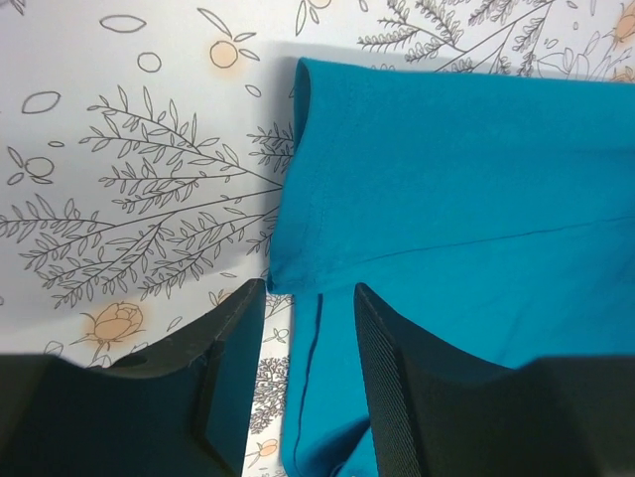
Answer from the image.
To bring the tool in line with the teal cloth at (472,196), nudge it right.
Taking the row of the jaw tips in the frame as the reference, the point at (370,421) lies below it.
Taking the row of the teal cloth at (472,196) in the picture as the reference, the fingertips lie below it.
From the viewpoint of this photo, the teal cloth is 19.2 cm away.
